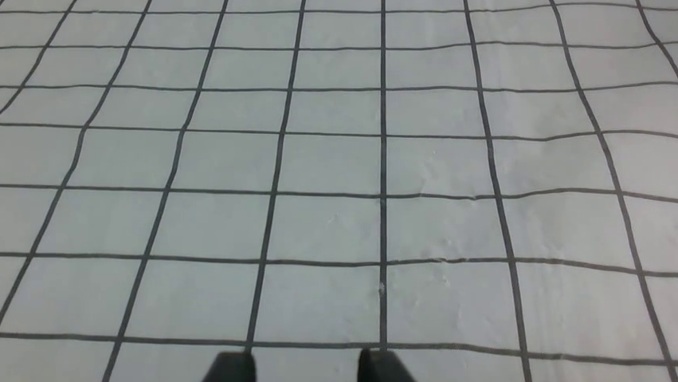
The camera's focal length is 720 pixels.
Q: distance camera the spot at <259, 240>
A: 29.1 cm, roughly.
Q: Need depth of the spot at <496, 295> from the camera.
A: 27.2 cm, roughly.
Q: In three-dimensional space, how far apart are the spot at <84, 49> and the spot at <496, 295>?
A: Best guess: 26.8 cm.
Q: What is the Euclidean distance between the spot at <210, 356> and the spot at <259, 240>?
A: They're about 5.9 cm apart.
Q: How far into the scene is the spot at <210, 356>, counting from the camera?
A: It's about 24.9 cm away.
